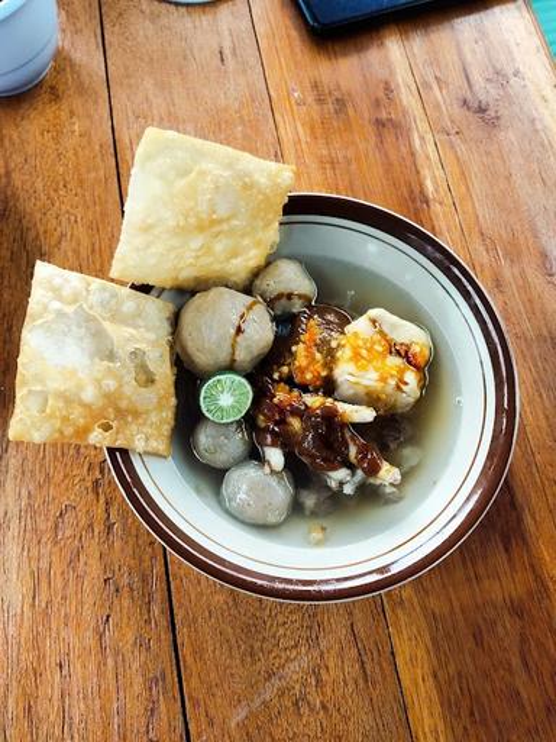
Seen from the camera, the round meatball at (223, 332) lies at a depth of 58.9 cm.
In this image, the depth of the green lime slice at (225, 397) is roughly 60.2 cm.
Of the spot at (252, 34) and the spot at (148, 347), the more remote from the camera is the spot at (252, 34).
The white ceramic bowl at (443, 423) lies at roughly 60.6 cm from the camera.
